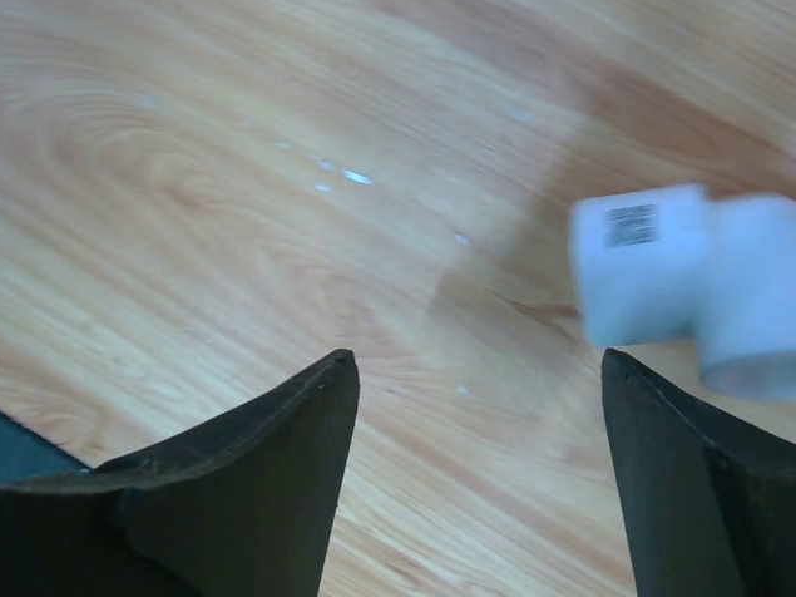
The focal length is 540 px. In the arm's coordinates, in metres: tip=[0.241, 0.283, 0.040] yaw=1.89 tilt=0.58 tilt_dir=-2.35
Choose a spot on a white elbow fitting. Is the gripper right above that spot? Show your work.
White elbow fitting: pixel (726, 274)
Spot straight below the gripper: (485, 320)
Gap right in the picture ≈ 0.065 m
Gap up in the picture ≈ 0.030 m
Picture right, in the arm's axes = (cos(yaw), sin(yaw)) = (cos(1.89), sin(1.89)) = (-0.314, 0.949)
Picture up, in the arm's axes = (-sin(yaw), cos(yaw)) = (-0.949, -0.314)
Move = gap right · picture right + gap up · picture up = 0.065 · (-0.314, 0.949) + 0.030 · (-0.949, -0.314) = (-0.049, 0.052) m
Target = tip + move = (0.241, 0.283) + (-0.049, 0.052) = (0.192, 0.335) m
Length of the move = √((-0.049)² + 0.052²) = 0.071 m
Lined up (within 0.02 m)? 0.071 ≥ 0.02, so no
